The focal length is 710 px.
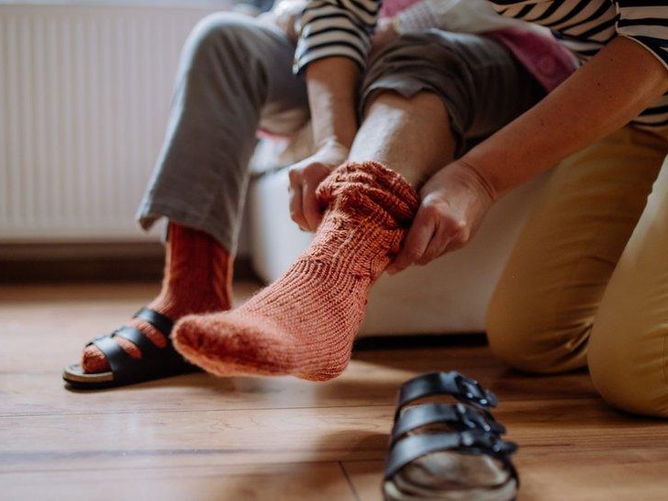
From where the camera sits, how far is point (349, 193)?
61cm

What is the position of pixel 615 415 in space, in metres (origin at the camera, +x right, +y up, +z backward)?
(0.28, -0.16, -0.71)

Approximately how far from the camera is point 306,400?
746mm

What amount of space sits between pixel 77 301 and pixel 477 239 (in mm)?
887

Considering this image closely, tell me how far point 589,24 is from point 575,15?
2cm

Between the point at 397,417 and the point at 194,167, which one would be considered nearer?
the point at 397,417

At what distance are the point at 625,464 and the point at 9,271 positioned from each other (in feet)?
5.41

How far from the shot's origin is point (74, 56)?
1.68 m

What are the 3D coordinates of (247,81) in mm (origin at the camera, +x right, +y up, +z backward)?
(-112, 219, -914)

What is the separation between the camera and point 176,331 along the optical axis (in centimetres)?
49

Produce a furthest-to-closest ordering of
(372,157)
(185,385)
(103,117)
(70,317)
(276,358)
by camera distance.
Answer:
(103,117)
(70,317)
(185,385)
(372,157)
(276,358)

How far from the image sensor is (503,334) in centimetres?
88

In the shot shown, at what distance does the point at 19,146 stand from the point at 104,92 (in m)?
0.25

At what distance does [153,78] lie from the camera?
172 centimetres

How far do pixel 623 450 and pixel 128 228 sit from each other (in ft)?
4.53

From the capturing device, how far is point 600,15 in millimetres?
721

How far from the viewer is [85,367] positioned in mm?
784

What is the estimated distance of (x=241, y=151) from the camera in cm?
90

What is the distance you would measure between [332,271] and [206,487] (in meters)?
0.20

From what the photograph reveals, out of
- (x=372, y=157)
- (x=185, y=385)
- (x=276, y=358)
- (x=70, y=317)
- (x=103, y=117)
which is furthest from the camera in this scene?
(x=103, y=117)

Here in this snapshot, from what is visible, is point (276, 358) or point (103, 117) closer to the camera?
point (276, 358)

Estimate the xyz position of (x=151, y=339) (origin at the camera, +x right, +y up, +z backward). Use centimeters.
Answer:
(-21, -10, -82)

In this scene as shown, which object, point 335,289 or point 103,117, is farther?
point 103,117
